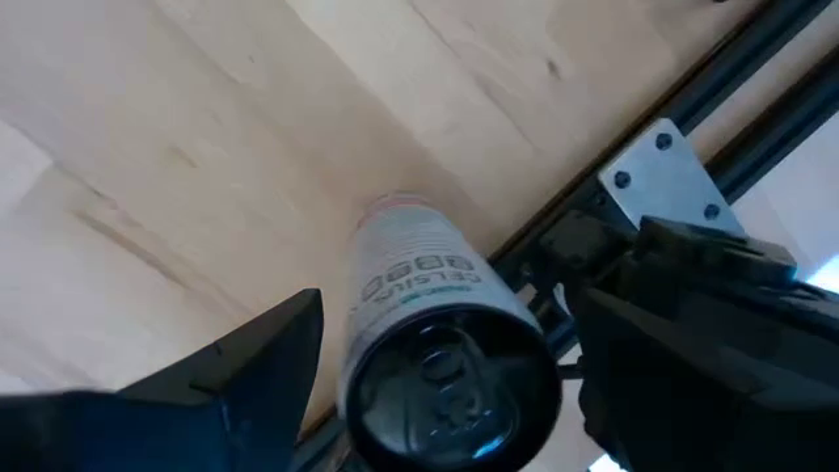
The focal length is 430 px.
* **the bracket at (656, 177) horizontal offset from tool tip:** right by 0.114 m
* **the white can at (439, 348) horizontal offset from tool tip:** left by 0.005 m
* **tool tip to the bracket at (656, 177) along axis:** 0.123 m
